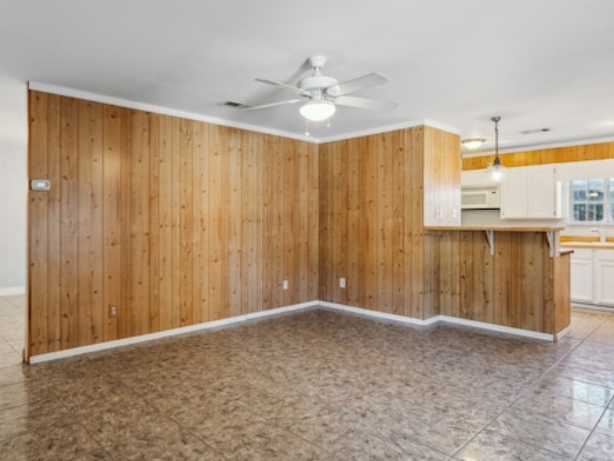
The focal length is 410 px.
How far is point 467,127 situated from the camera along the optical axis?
19.4ft

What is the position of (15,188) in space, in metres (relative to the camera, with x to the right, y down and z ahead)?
(-4.99, -0.72, 6.63)

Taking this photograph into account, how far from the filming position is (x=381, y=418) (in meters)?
2.91

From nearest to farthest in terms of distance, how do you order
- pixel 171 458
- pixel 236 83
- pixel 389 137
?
1. pixel 171 458
2. pixel 236 83
3. pixel 389 137

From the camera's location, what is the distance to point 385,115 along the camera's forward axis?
202 inches

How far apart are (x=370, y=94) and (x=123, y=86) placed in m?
2.47

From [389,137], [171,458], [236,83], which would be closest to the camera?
[171,458]

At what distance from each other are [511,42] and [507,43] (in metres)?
0.03

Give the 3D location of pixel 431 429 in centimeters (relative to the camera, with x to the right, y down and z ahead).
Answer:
(78, 128, 278)

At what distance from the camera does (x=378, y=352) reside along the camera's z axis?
4.33 meters

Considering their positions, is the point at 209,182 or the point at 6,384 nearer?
the point at 6,384

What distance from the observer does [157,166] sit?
4.59 metres

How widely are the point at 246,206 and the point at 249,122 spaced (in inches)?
44.3

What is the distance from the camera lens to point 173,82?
3.73 m

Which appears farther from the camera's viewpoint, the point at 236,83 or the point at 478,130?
the point at 478,130

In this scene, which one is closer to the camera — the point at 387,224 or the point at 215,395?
the point at 215,395

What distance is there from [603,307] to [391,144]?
13.0ft

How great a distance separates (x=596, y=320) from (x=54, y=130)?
690 centimetres

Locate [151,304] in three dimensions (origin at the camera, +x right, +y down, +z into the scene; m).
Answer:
(-1.77, 0.83, 4.56)

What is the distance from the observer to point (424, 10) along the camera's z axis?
2581mm

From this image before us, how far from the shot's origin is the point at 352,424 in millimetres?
2813

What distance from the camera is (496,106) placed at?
4.87m

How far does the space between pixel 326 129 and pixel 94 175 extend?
10.4 ft
